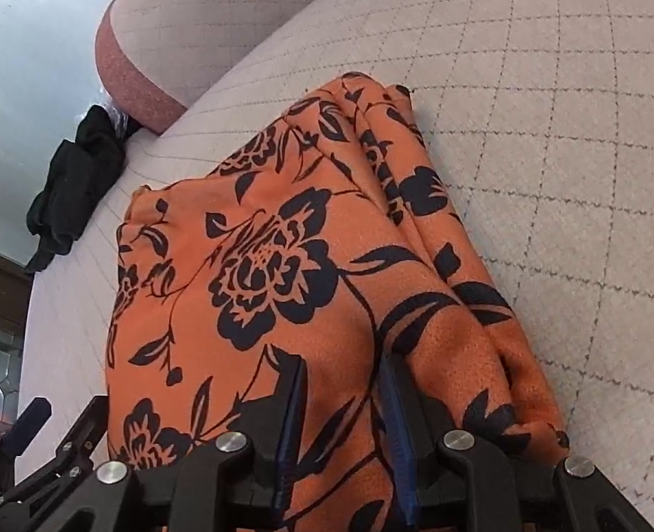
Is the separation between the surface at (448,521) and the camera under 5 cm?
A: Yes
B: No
B
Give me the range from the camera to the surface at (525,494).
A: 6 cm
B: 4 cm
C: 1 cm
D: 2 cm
A
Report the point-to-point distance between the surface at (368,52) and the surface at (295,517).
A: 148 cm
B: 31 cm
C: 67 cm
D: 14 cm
B
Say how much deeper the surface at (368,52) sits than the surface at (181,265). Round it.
4 cm
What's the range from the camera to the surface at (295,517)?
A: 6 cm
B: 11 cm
B
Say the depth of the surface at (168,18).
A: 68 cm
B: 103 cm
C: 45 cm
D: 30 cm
C
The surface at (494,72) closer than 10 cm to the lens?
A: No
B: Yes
A
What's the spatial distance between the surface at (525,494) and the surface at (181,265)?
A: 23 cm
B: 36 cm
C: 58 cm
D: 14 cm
A
